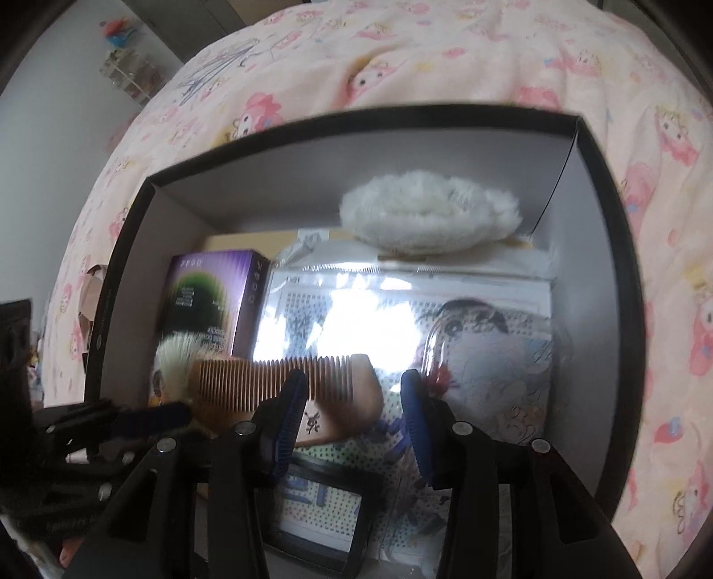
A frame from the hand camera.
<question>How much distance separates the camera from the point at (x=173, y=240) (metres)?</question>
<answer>0.201 m.</answer>
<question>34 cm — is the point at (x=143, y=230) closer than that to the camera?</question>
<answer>Yes.</answer>
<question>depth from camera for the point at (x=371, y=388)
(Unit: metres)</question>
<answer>0.128 m.</answer>
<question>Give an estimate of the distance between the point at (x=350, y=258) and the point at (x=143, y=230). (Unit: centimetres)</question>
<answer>17.3 cm.</answer>
